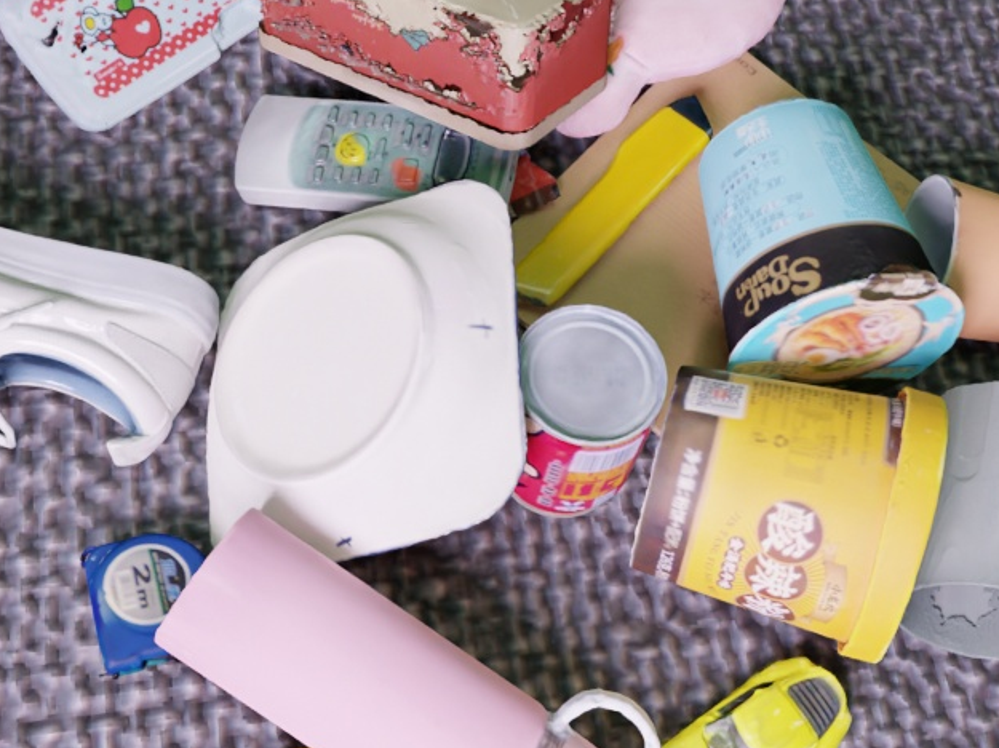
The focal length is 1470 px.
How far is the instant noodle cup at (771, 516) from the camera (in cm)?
63.6
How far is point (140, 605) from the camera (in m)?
0.604
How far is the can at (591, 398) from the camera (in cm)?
64.4
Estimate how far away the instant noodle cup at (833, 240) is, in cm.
68.8
